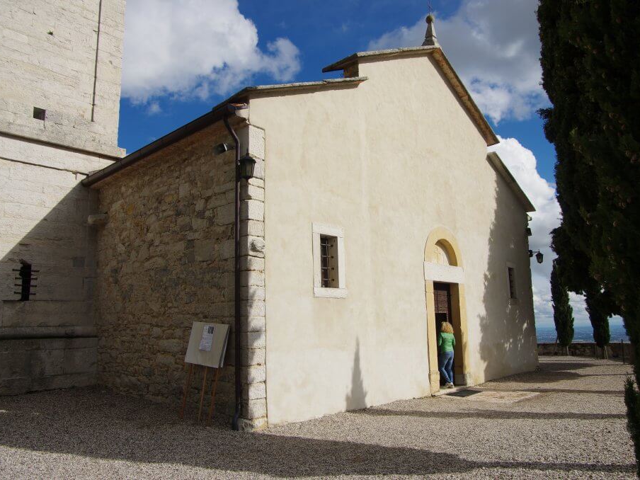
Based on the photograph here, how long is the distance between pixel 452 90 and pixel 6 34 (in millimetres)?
8930

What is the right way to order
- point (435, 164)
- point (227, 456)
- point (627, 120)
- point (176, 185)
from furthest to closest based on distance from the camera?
1. point (435, 164)
2. point (176, 185)
3. point (227, 456)
4. point (627, 120)

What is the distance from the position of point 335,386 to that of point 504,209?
288 inches

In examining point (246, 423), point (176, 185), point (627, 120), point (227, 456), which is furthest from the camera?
point (176, 185)

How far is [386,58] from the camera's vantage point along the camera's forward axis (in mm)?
9218

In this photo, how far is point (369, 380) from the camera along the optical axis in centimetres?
754

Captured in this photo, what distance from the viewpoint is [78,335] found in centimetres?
920

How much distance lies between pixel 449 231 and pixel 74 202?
723 cm

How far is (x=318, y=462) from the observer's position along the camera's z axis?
474cm

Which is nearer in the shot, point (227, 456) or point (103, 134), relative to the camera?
point (227, 456)

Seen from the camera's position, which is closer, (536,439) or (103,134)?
(536,439)

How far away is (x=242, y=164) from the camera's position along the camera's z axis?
622 cm

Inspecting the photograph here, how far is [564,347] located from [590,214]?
15115 mm

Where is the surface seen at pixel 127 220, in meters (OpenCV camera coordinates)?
(-3.32, -0.34, 8.83)

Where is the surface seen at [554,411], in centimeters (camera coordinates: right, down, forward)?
(327, 239, 700)

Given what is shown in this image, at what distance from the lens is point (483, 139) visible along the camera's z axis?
11967 mm

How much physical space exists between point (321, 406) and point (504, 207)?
771 centimetres

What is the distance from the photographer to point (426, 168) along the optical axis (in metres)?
9.69

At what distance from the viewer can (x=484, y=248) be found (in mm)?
11113

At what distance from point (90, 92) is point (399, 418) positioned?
8.73m

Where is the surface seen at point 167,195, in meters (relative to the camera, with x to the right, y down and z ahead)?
(-2.34, -0.68, 7.83)

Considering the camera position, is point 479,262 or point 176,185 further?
point 479,262

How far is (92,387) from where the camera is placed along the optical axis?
903 centimetres
